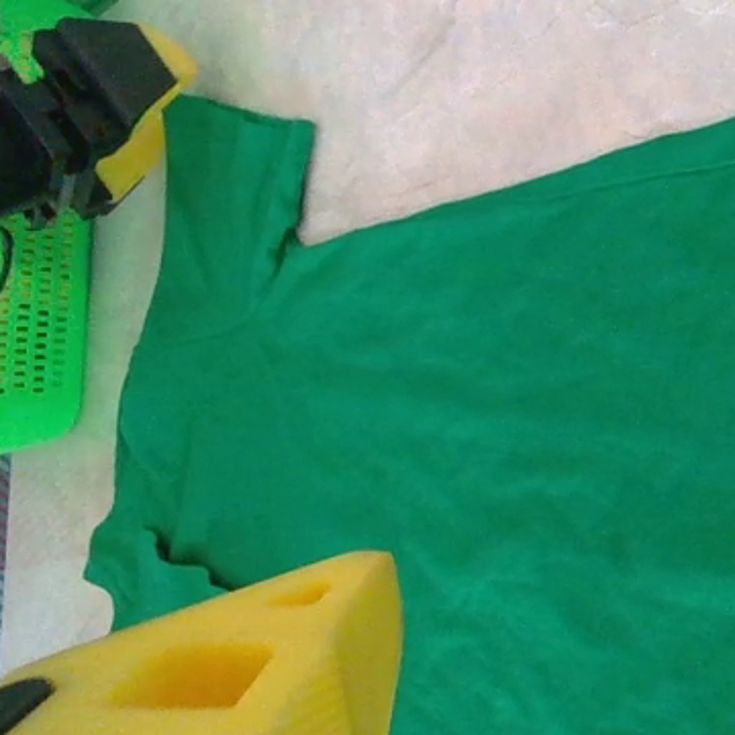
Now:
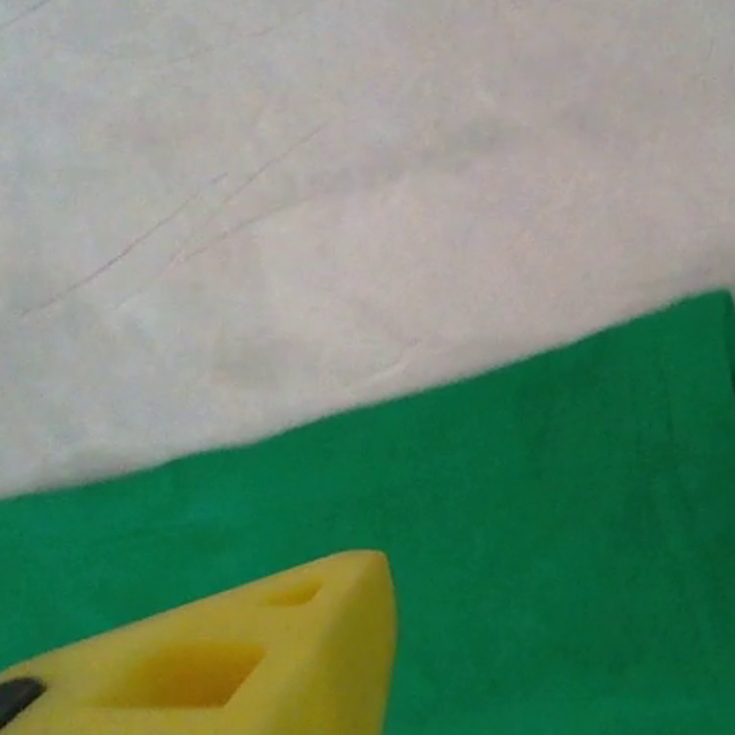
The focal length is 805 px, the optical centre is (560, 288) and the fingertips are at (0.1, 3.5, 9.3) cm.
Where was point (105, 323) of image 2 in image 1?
[697, 24]
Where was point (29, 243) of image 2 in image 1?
out of view
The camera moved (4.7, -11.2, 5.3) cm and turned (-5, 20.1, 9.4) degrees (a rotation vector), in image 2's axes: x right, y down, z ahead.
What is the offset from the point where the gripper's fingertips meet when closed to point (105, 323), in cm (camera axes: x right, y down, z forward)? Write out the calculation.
Match in image 1: (697, 24)
Lens distortion: small
Corrected for the turn = (697, 24) rotated by (5, -20.1, -9.4) degrees = (359, -56)
Disparity in y = -56 − 323 = -379 px
Pixels from centre = -56 − 288 = -344 px
Depth = (focal length × move down − pixels from centre × move ahead) ÷ disparity = (805 × (-11.2) − (-344) × 5.3) ÷ (-379) = (-9016 − (-1823.2)) ÷ (-379) = -7192.8 ÷ (-379) = 19.0 cm
Right of the camera = (x − centre x) × depth ÷ focal length = (105 − 560) × 19.0 ÷ 805 = -10.7 cm
Down from the camera = (y − centre y) × depth ÷ focal length = (323 − 288) × 19.0 ÷ 805 = 0.8 cm
Offset = (right, down, depth) − fingertips = (-10.7, 0.8, 19.0) − (0.1, 3.5, 9.3) = (-10.8, -2.7, 9.7) cm
Between the fingers? no
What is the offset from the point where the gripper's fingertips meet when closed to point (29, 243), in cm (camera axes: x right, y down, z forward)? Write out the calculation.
Match in image 1: out of view, so can't triangulate
Depth ≈ 19.4 cm
Right of the camera = (x − centre x) × depth ÷ focal length = (29 − 560) × 19.4 ÷ 805 = -12.8 cm
Down from the camera = (y − centre y) × depth ÷ focal length = (243 − 288) × 19.4 ÷ 805 = -1.1 cm
Offset = (right, down, depth) − fingertips = (-12.8, -1.1, 19.4) − (0.1, 3.5, 9.3) = (-12.9, -4.6, 10.1) cm
Between the fingers? no
